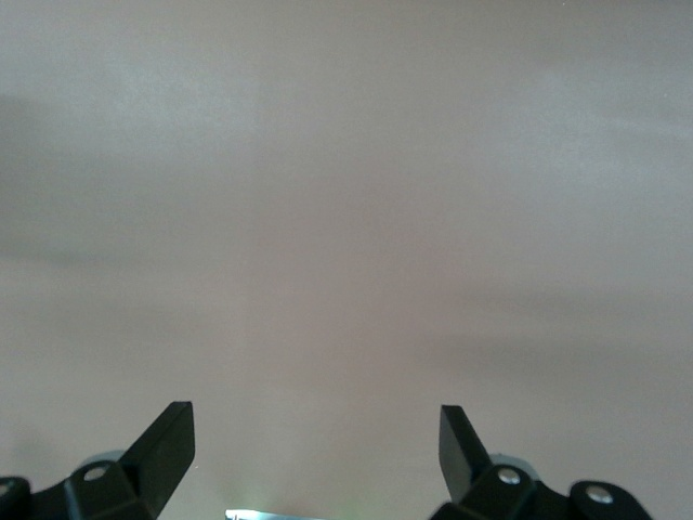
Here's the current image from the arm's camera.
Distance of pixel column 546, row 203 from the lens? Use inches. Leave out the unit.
21.5
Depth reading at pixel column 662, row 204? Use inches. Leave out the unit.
21.3
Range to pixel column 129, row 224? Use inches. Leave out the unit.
22.4
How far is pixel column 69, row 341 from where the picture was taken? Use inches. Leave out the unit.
23.8
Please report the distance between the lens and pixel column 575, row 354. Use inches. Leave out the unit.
23.0
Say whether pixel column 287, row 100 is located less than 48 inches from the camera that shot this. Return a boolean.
True
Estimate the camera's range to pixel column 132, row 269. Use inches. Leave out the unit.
22.8
